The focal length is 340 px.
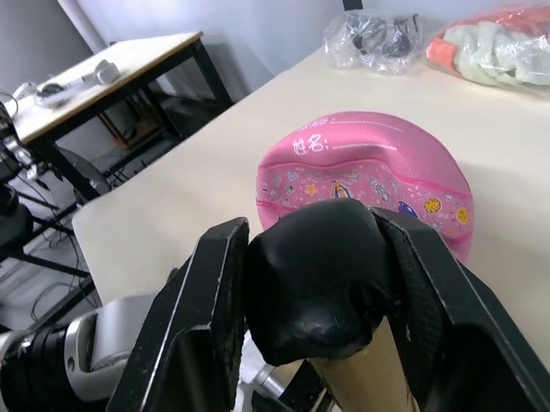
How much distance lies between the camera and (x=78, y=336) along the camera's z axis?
8.30 inches

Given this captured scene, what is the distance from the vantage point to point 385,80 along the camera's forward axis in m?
0.606

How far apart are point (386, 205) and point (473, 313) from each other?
0.192m

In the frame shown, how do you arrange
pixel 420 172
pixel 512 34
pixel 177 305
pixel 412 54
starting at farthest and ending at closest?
pixel 412 54, pixel 512 34, pixel 420 172, pixel 177 305

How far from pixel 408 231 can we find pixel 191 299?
0.049m

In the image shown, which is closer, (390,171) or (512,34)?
(390,171)

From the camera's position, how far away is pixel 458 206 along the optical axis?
22.2cm

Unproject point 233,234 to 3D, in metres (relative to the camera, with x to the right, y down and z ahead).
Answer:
(-0.010, 0.007, 0.080)

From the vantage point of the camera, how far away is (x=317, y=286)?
70 mm

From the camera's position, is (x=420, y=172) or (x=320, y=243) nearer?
(x=320, y=243)

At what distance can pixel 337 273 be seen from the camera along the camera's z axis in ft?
0.233

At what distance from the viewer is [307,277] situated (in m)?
0.072

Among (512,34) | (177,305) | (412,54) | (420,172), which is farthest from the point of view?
(412,54)

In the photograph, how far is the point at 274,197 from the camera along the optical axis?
0.992ft

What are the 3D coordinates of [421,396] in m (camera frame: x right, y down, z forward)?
(0.029, 0.039, 0.067)

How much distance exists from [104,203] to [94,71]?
0.831m

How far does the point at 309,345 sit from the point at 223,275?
2.2 cm

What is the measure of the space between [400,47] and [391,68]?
0.122ft

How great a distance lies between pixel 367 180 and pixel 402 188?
27 millimetres

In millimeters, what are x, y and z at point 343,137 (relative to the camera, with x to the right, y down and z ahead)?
(49, -49, 248)

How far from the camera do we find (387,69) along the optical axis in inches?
23.68

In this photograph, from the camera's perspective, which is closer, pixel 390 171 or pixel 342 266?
pixel 342 266

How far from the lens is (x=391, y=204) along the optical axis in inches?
9.48
